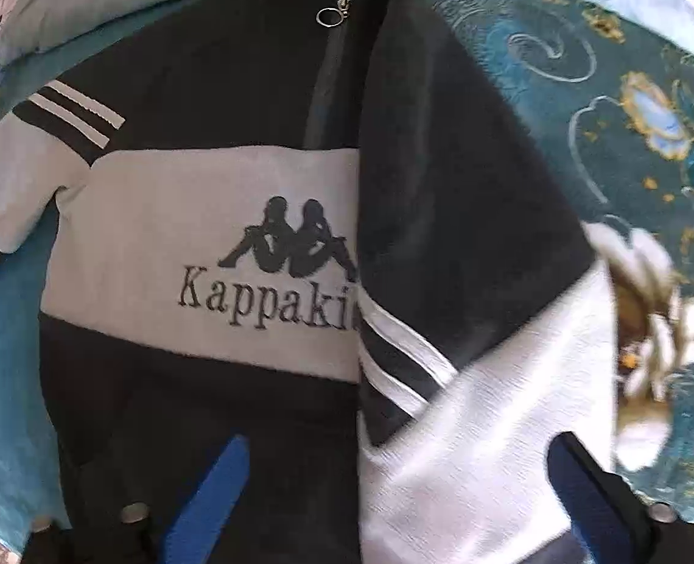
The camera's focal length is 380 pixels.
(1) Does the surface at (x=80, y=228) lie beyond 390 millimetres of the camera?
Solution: no
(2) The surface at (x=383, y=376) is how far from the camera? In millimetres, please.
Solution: 154 millimetres
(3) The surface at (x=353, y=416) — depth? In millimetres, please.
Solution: 184 millimetres
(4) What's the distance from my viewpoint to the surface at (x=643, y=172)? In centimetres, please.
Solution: 19.9 centimetres
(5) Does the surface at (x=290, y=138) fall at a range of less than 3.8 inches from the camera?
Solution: no
